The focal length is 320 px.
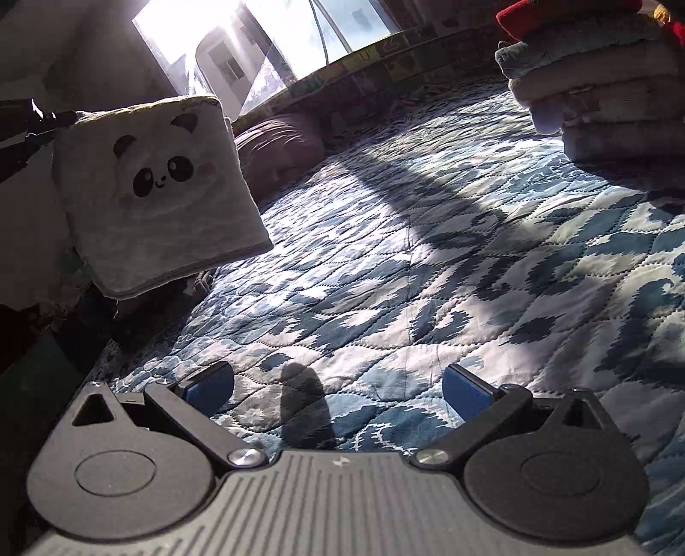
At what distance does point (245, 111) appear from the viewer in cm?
155.5

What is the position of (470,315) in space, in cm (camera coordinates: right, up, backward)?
(9.1, -1.8, -20.6)

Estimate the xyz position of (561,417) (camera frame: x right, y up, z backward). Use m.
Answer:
(0.057, -0.033, -0.062)

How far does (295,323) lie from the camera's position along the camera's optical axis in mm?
315

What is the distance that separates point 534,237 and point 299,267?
29.4cm

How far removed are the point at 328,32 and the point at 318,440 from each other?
177.6cm

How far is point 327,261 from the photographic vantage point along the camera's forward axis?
0.395 m

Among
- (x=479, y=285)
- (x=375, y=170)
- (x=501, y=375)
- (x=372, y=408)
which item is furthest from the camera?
(x=375, y=170)

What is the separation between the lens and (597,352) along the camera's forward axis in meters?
0.125

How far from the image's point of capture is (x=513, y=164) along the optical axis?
353mm

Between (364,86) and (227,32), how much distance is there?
2.918ft

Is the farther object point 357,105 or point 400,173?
point 357,105

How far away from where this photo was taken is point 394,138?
3.063 ft

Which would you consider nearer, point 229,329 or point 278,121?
point 229,329

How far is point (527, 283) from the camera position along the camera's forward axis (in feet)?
0.640

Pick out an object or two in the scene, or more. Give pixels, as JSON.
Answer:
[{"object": "folded panda cloth", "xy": [158, 188]}]

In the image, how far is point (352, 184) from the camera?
0.661 meters

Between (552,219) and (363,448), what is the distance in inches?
9.35
